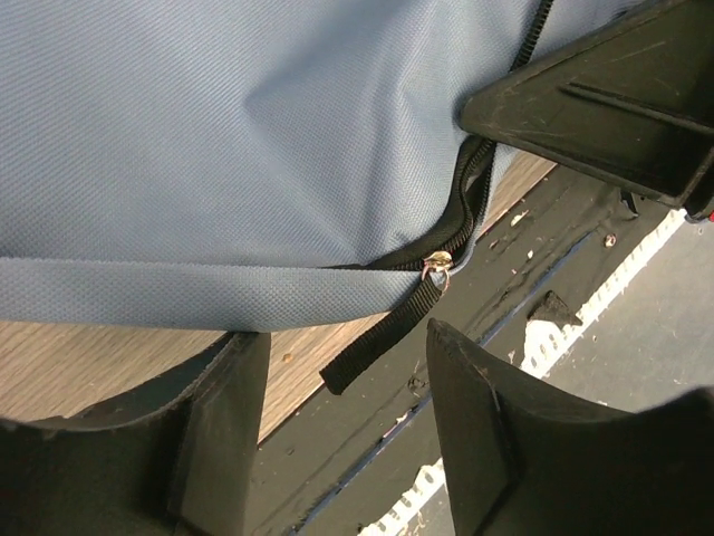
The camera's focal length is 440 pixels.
Please report the distance between the lens and the black zipper pull strap at 378,338. Round it. Answer: It's about 14 centimeters away.
At what distance from the camera does the point at 550,294 appear? Round it. Answer: Roughly 30 centimeters from the viewpoint.
How far is the point at 40,197 from where the picture was taken? Round it. Answer: Maybe 13 centimeters.
Distance of the point at 109,61 from camera < 30 centimeters? Return a boolean. Answer: true
What depth would a depth sensor at the camera report for the point at 676,113? Round it. Answer: Somewhere near 14 centimeters.
Measure the straight-line distance from the black zipper pull strap at 378,338 to the point at 302,133. Round it. Answer: approx 8 centimeters
